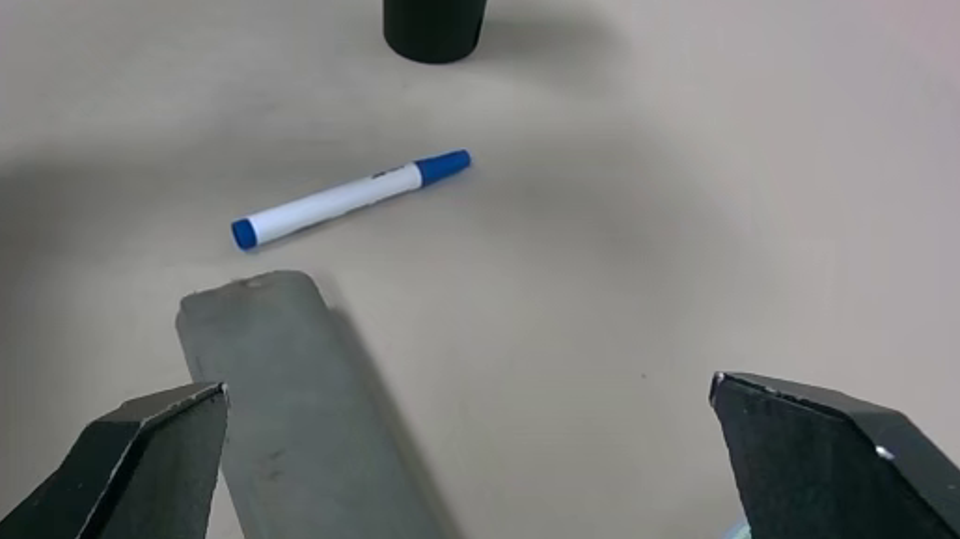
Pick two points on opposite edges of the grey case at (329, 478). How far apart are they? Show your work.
True span ≈ 5.8 cm
Edges: (237, 509), (402, 454)
Span in the image = √((402 - 237)² + (509 - 454)²) = 174 px
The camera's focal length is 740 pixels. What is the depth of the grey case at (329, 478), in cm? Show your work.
Depth = focal length · true span / span in the image = 740 · 5.8 / 174 = 24.7 cm
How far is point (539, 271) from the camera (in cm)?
34.2
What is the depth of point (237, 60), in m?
0.439
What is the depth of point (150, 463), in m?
0.076
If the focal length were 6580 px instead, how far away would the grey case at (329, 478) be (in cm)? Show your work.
Depth = focal length · true span / span in the image = 6580 · 5.8 / 174 = 219.3 cm
